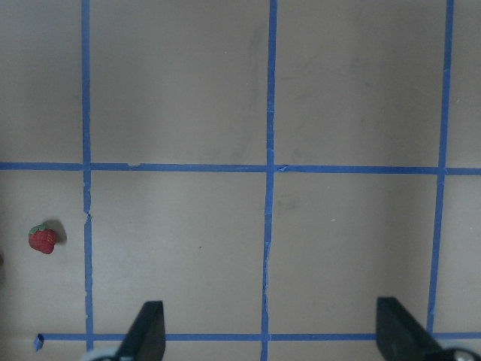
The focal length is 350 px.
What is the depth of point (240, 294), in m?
0.48
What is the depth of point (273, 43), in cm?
45.3
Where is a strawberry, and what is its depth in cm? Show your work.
Position in the image: (42, 238)
Endpoints: (37, 249), (46, 228)
Apparent size = √((46 − 37)² + (249 − 228)²) = 23 px
Actual size ≈ 2.8 cm
Distance from the camera = focal length × actual size / apparent size = 350 × 2.8 / 23 = 42.6 cm
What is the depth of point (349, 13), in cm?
45.2
